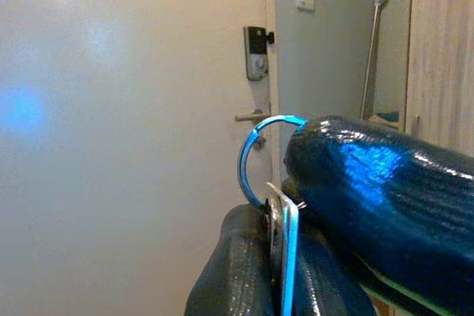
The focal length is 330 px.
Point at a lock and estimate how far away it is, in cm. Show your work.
Position in the image: (255, 52)
Endpoints: (258, 27), (258, 80)
Apparent size = 80 − 27 = 53 px
True size ≈ 14.0 cm
Distance from the camera = focal length × true size ÷ apparent size = 330 × 14.0 ÷ 53 = 87.2 cm
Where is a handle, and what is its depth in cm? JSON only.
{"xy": [252, 118], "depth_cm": 92.3}
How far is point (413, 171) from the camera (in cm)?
6.4
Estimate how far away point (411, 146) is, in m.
0.07
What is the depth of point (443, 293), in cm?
6.2
